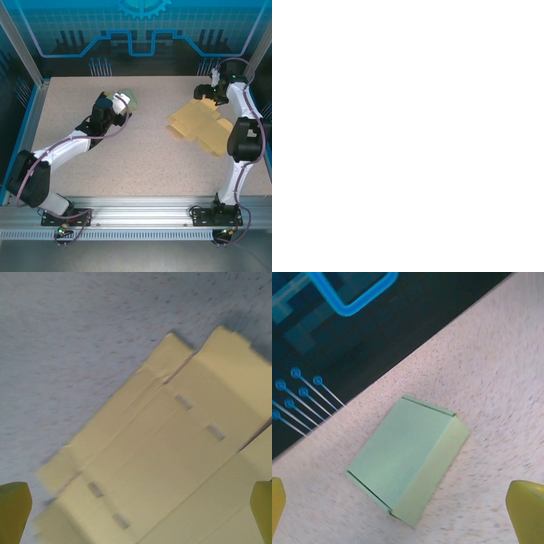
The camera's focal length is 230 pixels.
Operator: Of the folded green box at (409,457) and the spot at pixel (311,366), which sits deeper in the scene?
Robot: I think the spot at pixel (311,366).
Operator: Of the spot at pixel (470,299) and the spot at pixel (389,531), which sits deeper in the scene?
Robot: I think the spot at pixel (470,299).
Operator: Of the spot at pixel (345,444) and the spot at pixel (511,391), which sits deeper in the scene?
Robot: I think the spot at pixel (345,444).
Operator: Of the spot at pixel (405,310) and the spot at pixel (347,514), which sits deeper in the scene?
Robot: I think the spot at pixel (405,310).
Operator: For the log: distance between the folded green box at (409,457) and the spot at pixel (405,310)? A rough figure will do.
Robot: They're about 29 centimetres apart.
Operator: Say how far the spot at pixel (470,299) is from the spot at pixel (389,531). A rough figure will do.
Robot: About 46 centimetres.
